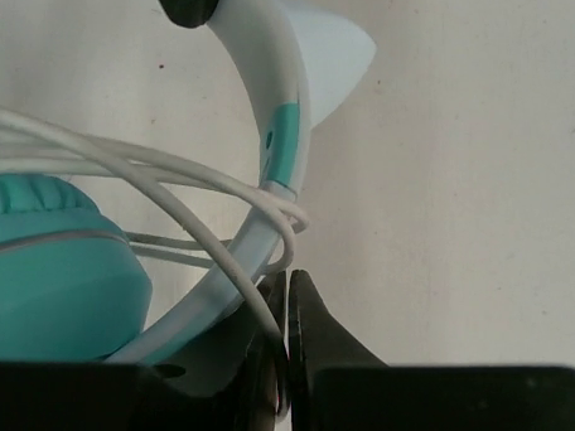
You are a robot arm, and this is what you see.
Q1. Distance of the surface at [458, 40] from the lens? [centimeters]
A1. 35.8 centimeters.

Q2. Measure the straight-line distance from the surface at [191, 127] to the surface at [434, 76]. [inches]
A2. 7.0 inches.

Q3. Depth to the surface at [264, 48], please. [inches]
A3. 5.2 inches.

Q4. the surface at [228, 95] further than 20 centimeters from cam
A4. Yes.

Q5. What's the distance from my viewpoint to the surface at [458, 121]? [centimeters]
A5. 35.4 centimeters.

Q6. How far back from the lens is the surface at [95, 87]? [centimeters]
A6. 28.8 centimeters.

